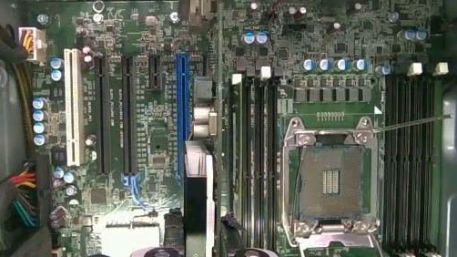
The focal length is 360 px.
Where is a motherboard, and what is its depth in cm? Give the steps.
Position in the image: (300, 78)
Edges: (35, 139), (438, 138)
Apparent span = √((438 − 35)² + (139 − 138)²) = 403 px
Real span ≈ 31.4 cm
Depth = focal length × real span ÷ apparent span = 360 × 31.4 ÷ 403 = 28.0 cm
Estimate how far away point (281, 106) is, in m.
0.28
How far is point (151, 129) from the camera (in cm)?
27.7
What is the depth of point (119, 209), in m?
0.28
